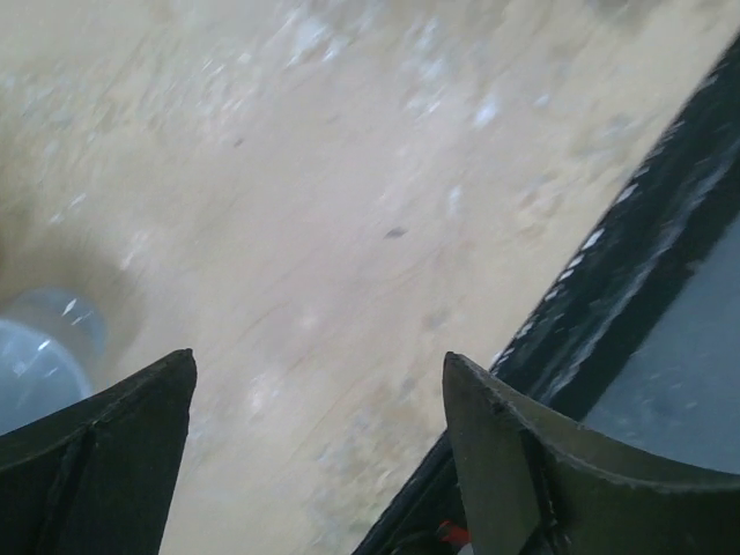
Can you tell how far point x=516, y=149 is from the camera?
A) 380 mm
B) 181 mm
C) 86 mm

A

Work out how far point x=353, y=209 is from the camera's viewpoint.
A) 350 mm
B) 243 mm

A

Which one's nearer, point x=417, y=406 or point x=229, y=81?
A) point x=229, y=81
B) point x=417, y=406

A

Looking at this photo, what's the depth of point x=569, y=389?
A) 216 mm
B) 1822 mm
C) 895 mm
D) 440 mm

D

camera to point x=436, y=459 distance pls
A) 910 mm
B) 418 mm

B

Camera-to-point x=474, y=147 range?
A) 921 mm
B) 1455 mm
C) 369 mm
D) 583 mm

C

